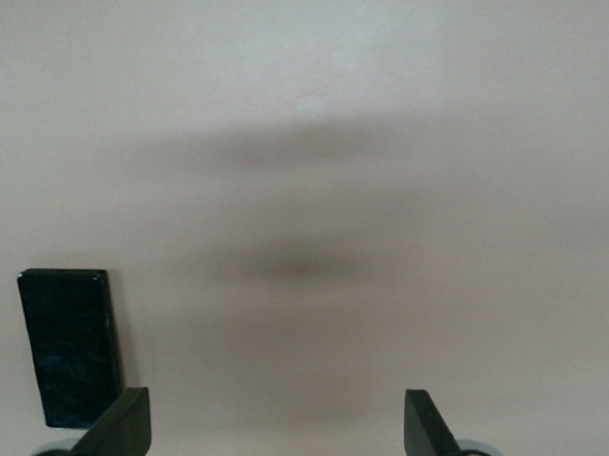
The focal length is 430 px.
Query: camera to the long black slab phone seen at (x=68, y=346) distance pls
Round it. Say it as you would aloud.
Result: Thirty-seven centimetres
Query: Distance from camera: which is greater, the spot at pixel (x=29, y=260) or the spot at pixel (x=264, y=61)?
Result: The spot at pixel (x=29, y=260)
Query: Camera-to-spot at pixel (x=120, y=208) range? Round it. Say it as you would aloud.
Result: Thirty-five centimetres
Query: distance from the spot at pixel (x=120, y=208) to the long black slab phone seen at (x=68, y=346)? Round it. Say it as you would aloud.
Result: Thirteen centimetres
